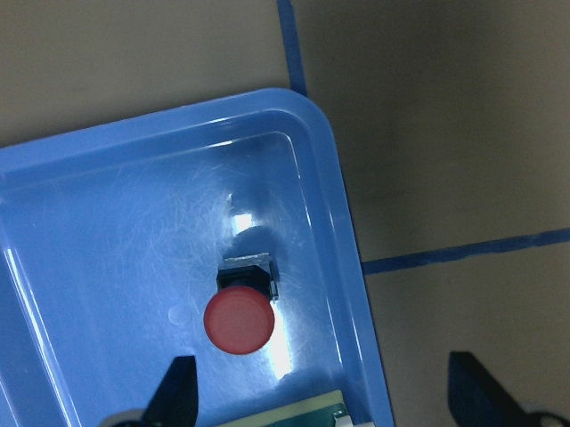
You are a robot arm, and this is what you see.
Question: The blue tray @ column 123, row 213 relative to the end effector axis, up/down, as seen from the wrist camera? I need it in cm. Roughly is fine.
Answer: up 5

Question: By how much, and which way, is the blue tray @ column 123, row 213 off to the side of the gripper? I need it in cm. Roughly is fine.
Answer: left 12

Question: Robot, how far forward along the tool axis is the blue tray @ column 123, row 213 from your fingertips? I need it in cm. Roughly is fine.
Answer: 11

